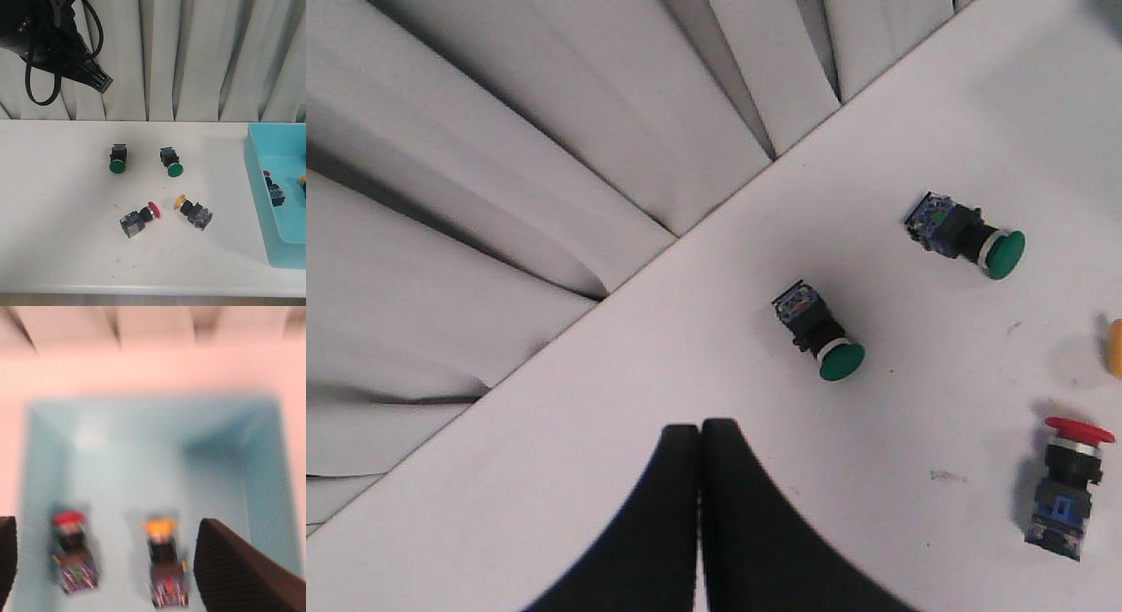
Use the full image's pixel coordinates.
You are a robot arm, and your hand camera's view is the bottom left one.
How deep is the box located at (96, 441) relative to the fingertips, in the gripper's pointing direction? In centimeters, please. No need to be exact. ~29 centimeters
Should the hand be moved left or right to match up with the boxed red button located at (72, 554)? Left
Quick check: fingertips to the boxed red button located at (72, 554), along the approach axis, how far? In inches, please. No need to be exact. ~7 inches
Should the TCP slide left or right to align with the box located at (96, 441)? Left
